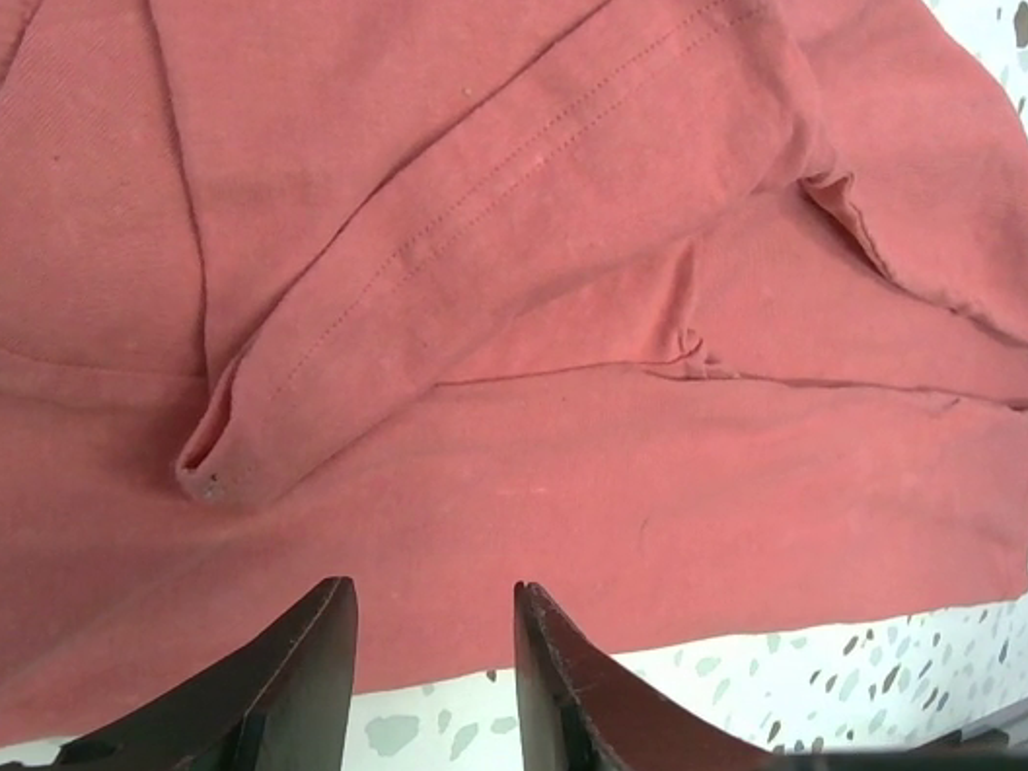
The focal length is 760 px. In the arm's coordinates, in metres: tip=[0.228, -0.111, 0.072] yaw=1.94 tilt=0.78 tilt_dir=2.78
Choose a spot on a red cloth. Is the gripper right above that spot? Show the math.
Red cloth: at (659, 304)
Going straight down, the gripper lands at: (306, 499)
Offset right in the image: about 0.127 m
Offset up in the image: about 0.044 m
Image right, in the arm's axes = (cos(yaw), sin(yaw)) = (cos(1.94), sin(1.94)) = (-0.361, 0.933)
Image up, in the arm's axes = (-sin(yaw), cos(yaw)) = (-0.933, -0.361)
Move = offset right * image right + offset up * image up = 0.127 * (-0.361, 0.933) + 0.044 * (-0.933, -0.361) = (-0.087, 0.103) m
Goal = tip + move = (0.228, -0.111) + (-0.087, 0.103) = (0.141, -0.008) m
Length of the move = sqrt((-0.087)^2 + 0.103^2) = 0.135 m
Lined up (within 0.02 m)? 0.135 >= 0.02, so no
